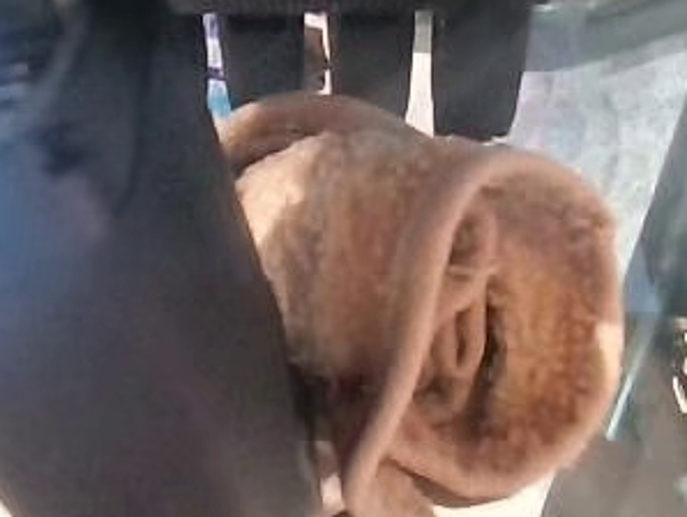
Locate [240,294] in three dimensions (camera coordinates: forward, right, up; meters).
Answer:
(0.081, -0.012, -0.004)

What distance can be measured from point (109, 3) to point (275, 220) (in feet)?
0.146

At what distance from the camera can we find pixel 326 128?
0.372 feet

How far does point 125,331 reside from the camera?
2.79 inches

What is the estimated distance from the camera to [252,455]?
0.090 metres

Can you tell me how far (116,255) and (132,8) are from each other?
0.90 inches

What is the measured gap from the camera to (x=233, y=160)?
0.344 ft

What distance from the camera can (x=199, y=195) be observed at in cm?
7.1

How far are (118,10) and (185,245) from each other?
0.024 meters

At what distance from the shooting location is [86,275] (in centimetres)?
6.5

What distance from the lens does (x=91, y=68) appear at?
0.057 meters

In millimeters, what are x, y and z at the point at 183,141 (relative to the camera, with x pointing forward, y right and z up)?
(68, -16, 12)

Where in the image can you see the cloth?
[455,308]

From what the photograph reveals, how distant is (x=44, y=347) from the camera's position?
0.068 metres
